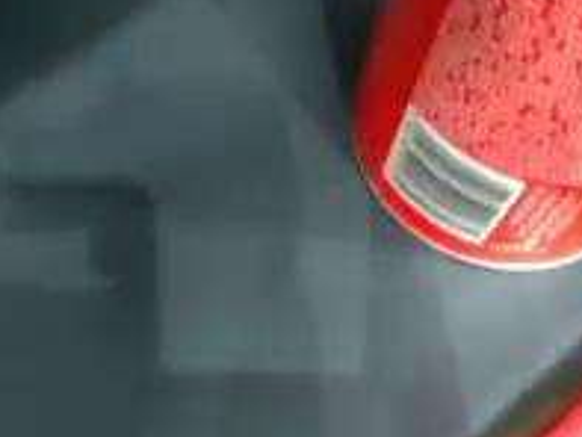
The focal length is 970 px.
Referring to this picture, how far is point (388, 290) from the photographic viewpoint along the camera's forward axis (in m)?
0.212

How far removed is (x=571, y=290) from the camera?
0.218 metres

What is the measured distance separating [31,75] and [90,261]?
0.155 feet

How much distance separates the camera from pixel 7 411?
0.193 m

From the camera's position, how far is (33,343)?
19.8 cm

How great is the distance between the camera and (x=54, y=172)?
0.688ft

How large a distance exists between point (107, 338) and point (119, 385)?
10 millimetres

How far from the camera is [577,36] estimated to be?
14.1cm

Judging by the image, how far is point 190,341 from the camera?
0.203 meters

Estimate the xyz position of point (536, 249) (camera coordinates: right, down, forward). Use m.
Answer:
(0.049, 0.006, 0.204)

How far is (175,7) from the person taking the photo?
227 millimetres

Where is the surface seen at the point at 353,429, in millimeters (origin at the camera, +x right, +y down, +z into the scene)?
(12, 42, 202)

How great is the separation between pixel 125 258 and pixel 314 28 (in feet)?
0.236

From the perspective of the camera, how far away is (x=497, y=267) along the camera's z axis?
0.214 m

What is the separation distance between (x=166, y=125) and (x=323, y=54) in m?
0.041

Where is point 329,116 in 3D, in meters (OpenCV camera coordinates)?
(0.008, -0.024, 0.223)

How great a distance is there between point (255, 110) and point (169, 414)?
7.0cm
